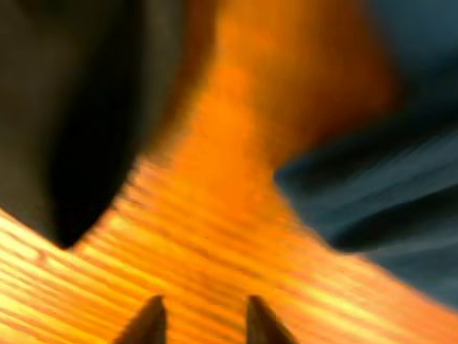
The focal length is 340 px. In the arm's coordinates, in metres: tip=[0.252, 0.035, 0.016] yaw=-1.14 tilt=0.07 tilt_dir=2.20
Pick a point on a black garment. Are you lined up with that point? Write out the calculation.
Black garment: at (21, 84)
Spot straight below the gripper: (212, 250)
Offset right in the picture ≈ -0.033 m
Offset up in the picture ≈ 0.062 m
Picture right, in the arm's axes = (cos(yaw), sin(yaw)) = (cos(-1.14), sin(-1.14)) = (0.418, -0.909)
Picture up, in the arm's axes = (-sin(yaw), cos(yaw)) = (0.909, 0.418)
Move = offset right · picture right + offset up · picture up = -0.033 · (0.418, -0.909) + 0.062 · (0.909, 0.418) = (0.043, 0.056) m
Target = tip + move = (0.252, 0.035) + (0.043, 0.056) = (0.295, 0.091) m
Distance to move = √(0.043² + 0.056²) = 0.071 m
Lined up (within 0.02 m)? 0.071 ≥ 0.02, so no
